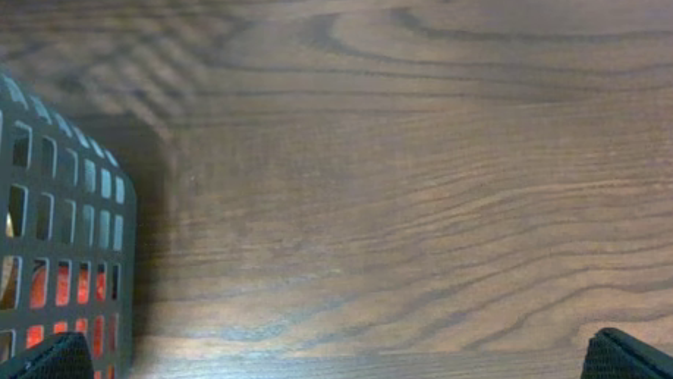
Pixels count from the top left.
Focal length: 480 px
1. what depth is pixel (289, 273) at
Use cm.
Around 38.4 centimeters.
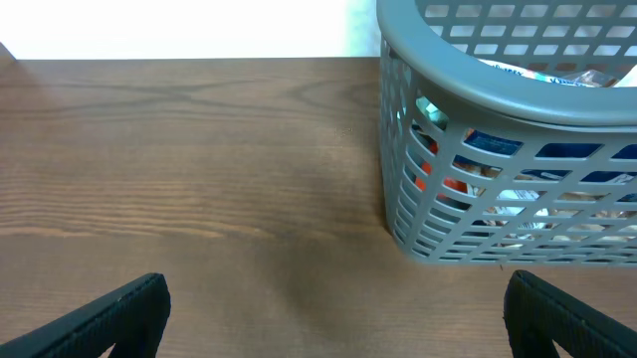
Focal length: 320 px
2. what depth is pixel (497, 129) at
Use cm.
Around 14.7 centimeters.
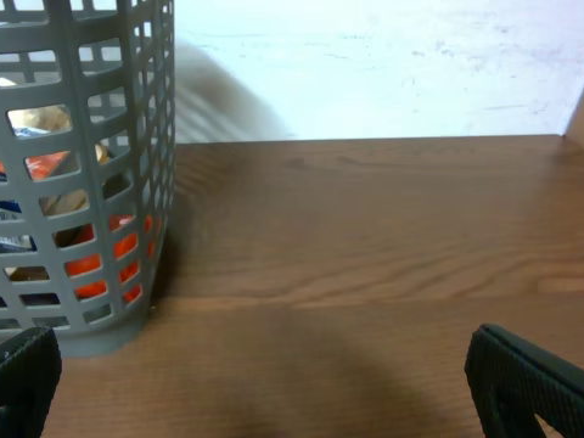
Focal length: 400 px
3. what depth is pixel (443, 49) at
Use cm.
Around 58.4 centimeters.
